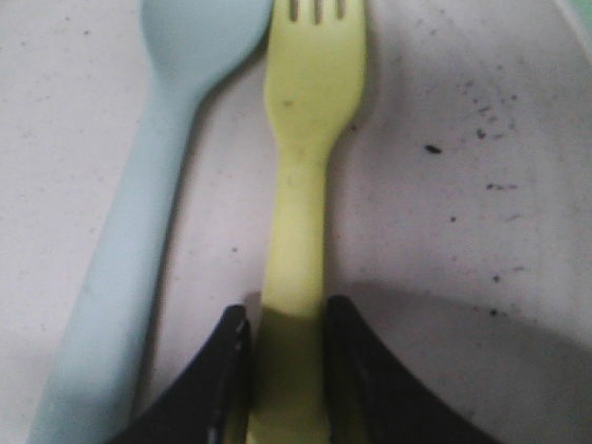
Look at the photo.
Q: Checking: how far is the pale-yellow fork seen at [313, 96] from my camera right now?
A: 12.5 centimeters
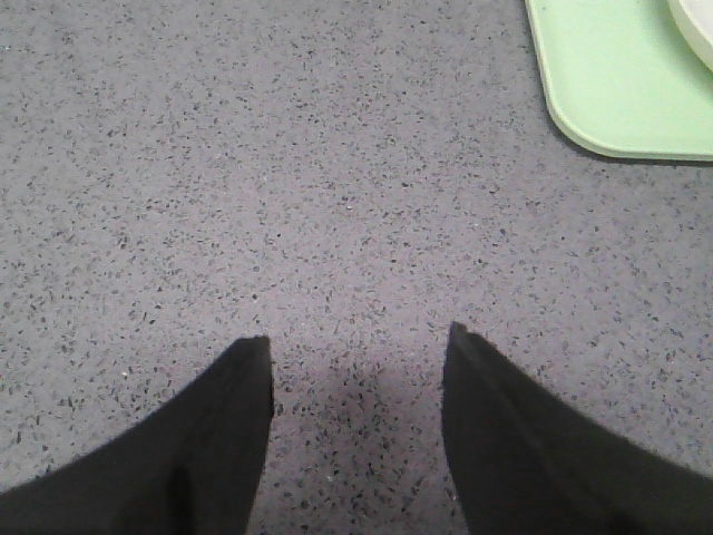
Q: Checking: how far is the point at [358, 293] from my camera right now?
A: 24.4 centimeters
